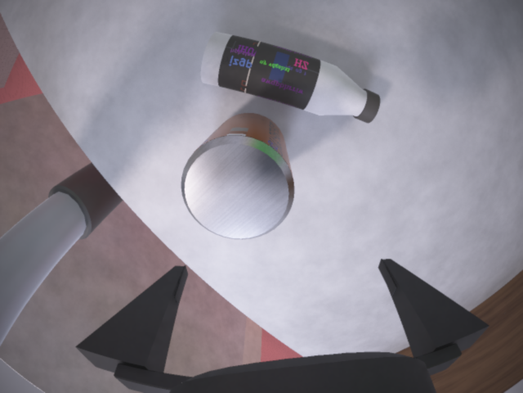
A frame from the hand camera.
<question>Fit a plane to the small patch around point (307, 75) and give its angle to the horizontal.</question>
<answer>13 deg</answer>
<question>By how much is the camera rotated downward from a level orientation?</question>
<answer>63 deg</answer>
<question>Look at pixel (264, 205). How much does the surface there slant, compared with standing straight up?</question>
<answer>90 deg</answer>
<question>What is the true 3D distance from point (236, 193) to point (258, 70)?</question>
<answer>98 mm</answer>
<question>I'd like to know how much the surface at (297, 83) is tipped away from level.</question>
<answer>8 deg</answer>
